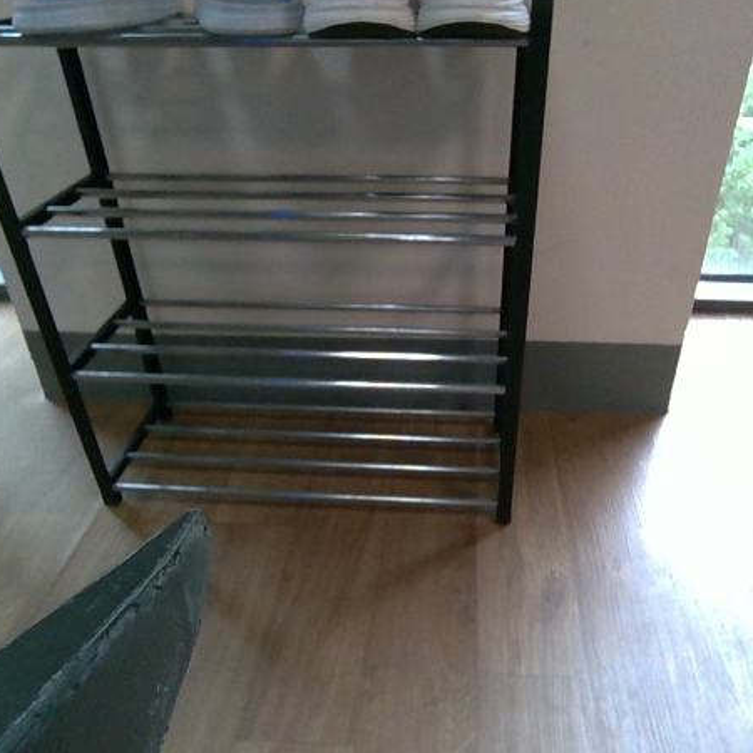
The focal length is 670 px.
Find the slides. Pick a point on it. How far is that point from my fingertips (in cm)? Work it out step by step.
Where the fingertips would meet: pixel (484, 535), depth ≈ 10.0 cm
Slides: pixel (96, 2), depth ≈ 53.8 cm
Forward = object depth - fingertip depth = 53.8 - 10.0 = 43.8 cm
Right of the fingertips ≈ -28.2 cm
Down from the fingertips ≈ -33.5 cm
Distance = sqrt(forward^2 + right^2 + down^2) = sqrt(43.8^2 + (-28.2)^2 + (-33.5)^2) = 61.9 cm
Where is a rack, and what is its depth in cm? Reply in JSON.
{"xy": [519, 246], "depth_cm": 64.2}
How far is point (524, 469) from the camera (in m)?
0.89
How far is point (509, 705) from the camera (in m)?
0.62
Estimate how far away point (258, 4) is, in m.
0.52
